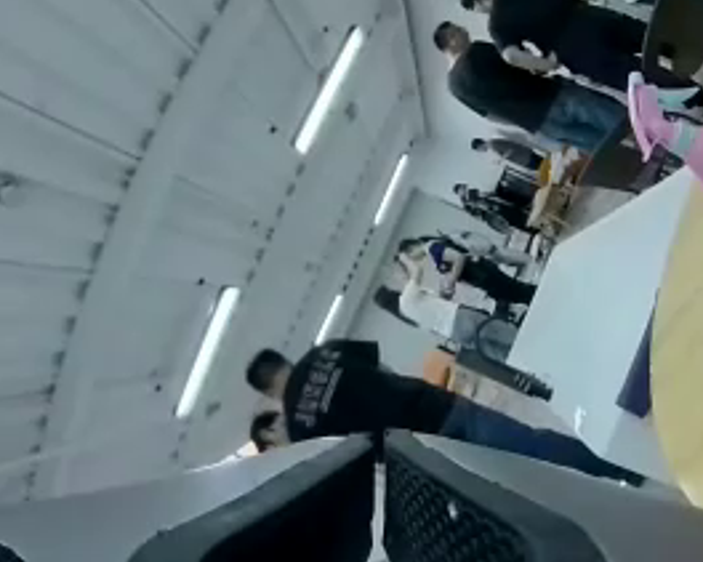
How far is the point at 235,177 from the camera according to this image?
9.159 ft

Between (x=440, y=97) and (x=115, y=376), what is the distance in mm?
3789

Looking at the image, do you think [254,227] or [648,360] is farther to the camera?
[254,227]

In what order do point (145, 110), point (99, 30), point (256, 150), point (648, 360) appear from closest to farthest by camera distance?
point (648, 360), point (99, 30), point (145, 110), point (256, 150)

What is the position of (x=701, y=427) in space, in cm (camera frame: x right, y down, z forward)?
(32.5, 14.7, 29.6)

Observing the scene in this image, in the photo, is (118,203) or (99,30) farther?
(118,203)

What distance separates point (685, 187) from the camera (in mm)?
757

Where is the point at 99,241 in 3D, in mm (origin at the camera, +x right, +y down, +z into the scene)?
(-1358, -192, 1974)

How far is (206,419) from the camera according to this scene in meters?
3.686

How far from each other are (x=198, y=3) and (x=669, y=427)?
7.909 feet

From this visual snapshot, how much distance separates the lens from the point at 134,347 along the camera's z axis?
8.508 feet

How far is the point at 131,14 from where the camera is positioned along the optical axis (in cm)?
146.6

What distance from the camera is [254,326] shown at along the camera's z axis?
12.856 ft

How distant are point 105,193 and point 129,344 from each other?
112.5 cm

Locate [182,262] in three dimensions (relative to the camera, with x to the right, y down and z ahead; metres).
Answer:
(-1.170, -0.116, 2.676)

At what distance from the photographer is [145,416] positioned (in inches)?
118.55

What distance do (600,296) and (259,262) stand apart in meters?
3.019

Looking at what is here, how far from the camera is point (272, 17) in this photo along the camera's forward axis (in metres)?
2.267

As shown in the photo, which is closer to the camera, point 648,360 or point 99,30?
point 648,360

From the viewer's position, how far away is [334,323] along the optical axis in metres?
4.117

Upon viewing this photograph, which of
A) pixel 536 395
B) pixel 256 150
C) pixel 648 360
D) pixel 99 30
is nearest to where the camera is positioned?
pixel 648 360

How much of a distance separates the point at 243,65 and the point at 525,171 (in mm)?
3218

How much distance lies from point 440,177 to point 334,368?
316.8 cm
